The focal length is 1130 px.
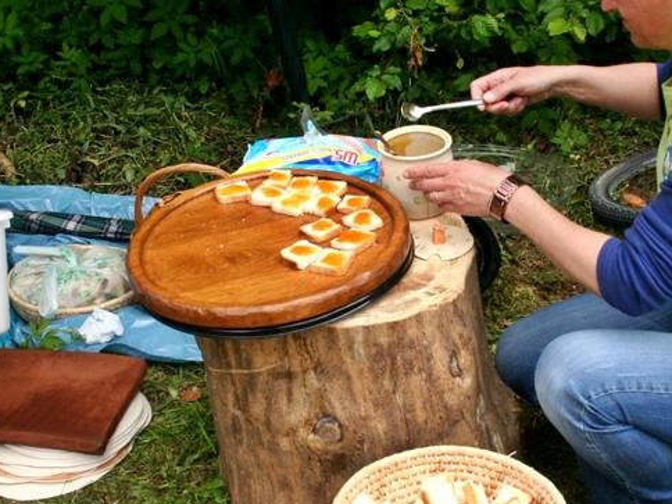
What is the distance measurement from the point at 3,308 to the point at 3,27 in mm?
2340

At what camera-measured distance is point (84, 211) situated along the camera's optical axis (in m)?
4.47

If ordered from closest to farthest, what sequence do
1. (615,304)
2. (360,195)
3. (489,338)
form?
(615,304), (360,195), (489,338)

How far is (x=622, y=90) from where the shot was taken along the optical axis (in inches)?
122

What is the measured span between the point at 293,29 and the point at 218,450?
85.7 inches

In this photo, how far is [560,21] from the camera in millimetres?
4425

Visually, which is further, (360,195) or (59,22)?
(59,22)

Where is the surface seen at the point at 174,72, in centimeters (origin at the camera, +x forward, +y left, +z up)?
(532, 75, 83)

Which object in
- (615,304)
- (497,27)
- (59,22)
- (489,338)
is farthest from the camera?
(59,22)

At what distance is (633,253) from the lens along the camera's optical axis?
2.39 meters

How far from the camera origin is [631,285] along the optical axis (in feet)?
7.88

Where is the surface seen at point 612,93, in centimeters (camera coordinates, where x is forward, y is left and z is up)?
(311, -77, 44)

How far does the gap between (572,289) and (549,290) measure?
0.10 metres

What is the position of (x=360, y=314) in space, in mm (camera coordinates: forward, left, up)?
(2665, -58, -148)

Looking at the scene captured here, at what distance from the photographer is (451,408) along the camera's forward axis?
283 centimetres

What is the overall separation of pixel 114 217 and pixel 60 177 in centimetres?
68

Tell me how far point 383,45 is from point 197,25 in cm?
112

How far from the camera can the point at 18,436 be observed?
3.48 metres

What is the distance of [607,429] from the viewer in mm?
2625

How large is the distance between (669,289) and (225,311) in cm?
98

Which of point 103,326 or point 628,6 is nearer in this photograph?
point 628,6

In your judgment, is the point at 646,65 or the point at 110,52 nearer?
the point at 646,65

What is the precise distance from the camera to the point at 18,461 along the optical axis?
352 cm
